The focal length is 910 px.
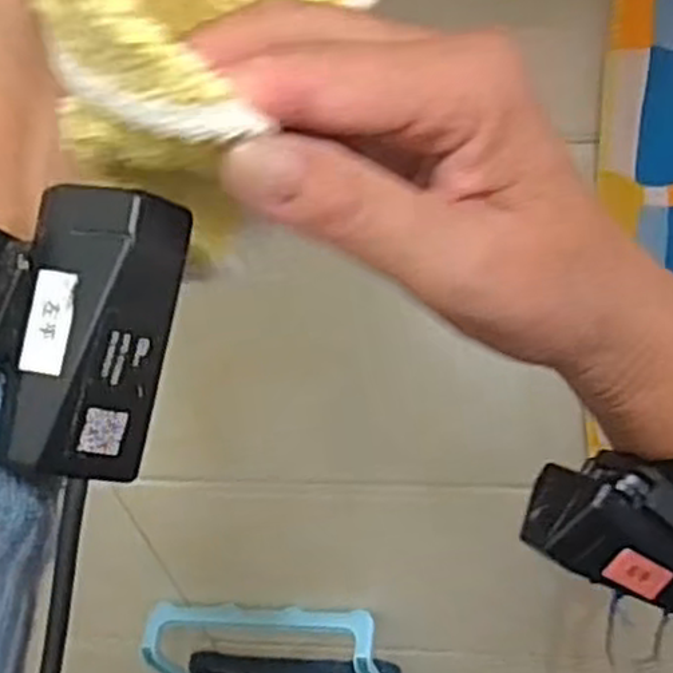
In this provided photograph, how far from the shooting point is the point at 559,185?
0.747 ft

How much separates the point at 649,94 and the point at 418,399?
1.056 feet

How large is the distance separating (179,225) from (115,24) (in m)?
0.052

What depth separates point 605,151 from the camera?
418 mm

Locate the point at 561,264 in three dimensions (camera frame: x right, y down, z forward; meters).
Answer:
(0.057, -0.018, 0.227)

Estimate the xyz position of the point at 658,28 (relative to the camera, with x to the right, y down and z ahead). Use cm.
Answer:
(13.1, -12.4, 36.5)

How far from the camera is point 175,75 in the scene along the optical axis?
19.9 centimetres

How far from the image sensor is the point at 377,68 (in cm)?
21.9

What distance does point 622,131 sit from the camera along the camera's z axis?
406 millimetres

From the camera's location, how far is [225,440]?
2.168ft

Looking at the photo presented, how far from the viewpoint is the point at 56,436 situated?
21.8 cm

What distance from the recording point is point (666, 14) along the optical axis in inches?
14.11

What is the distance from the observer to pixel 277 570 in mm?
830

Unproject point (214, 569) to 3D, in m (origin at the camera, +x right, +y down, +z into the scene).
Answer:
(-0.108, 0.212, 0.832)

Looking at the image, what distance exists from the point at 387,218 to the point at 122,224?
0.061 meters
